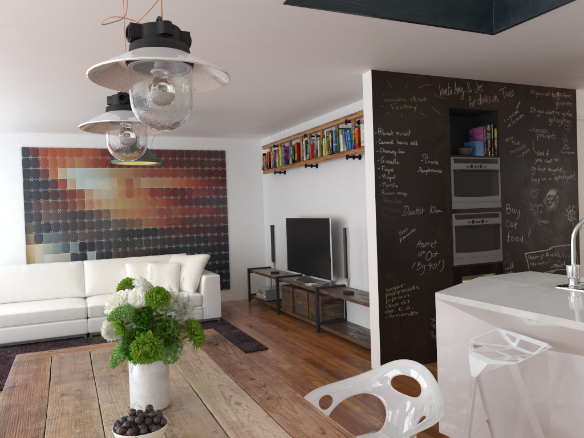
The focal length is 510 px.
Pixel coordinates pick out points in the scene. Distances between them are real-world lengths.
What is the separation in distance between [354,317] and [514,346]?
10.8 feet

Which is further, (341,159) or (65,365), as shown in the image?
(341,159)

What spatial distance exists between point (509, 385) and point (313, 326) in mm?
3506

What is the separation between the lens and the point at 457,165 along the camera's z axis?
4.52 metres

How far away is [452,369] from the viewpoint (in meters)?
2.85

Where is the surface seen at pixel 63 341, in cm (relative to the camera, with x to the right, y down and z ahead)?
(-250, 134, 554)

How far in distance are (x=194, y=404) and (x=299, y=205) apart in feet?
17.1

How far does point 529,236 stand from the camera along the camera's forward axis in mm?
4898

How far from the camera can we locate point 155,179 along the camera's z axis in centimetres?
734

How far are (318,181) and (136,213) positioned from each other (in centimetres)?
276

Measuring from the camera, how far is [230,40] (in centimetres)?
332

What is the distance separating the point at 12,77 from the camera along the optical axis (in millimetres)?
4030

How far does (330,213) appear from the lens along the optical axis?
6.03 meters

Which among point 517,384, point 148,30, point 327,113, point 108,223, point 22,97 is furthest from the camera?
point 108,223

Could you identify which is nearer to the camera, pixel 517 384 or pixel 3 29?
pixel 517 384

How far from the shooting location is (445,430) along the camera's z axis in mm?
2907

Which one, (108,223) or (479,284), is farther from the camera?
(108,223)

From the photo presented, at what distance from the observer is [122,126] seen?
80.2 inches

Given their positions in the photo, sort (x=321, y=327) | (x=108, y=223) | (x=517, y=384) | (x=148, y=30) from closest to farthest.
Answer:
(x=148, y=30)
(x=517, y=384)
(x=321, y=327)
(x=108, y=223)

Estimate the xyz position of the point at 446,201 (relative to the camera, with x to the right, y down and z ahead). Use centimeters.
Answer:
(137, -15, 448)

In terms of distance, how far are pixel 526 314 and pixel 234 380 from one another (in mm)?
1386

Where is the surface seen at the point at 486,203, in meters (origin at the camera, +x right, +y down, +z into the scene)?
(1.79, -0.14, 4.65)

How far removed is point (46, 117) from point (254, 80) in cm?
277
